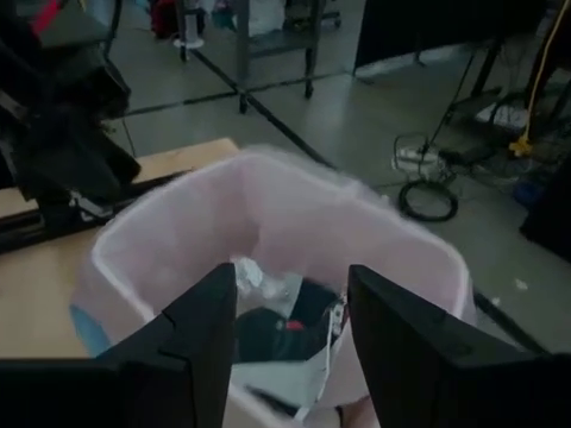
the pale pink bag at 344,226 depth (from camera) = 29.9 cm
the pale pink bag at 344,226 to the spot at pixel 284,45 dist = 273.5 cm
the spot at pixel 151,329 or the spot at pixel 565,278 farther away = the spot at pixel 565,278
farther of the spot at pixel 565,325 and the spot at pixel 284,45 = the spot at pixel 284,45
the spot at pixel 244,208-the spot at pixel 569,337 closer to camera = the spot at pixel 244,208
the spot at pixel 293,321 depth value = 28.9 cm
